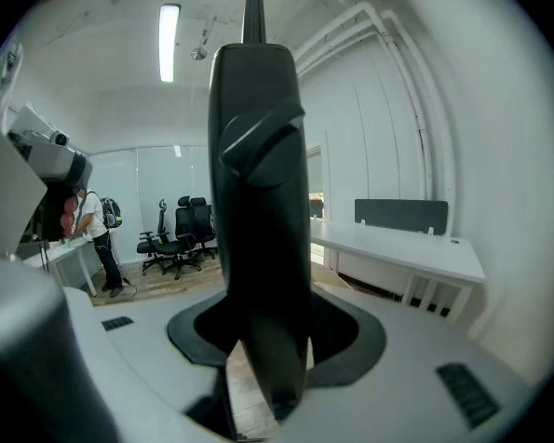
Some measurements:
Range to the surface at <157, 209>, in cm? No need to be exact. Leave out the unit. 238
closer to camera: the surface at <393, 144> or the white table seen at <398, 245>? white table seen at <398, 245>
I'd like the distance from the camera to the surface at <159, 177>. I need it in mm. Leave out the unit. 2326
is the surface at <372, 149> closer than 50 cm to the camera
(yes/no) No.
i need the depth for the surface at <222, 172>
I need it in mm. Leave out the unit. 66
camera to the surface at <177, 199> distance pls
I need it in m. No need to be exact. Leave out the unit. 2.57
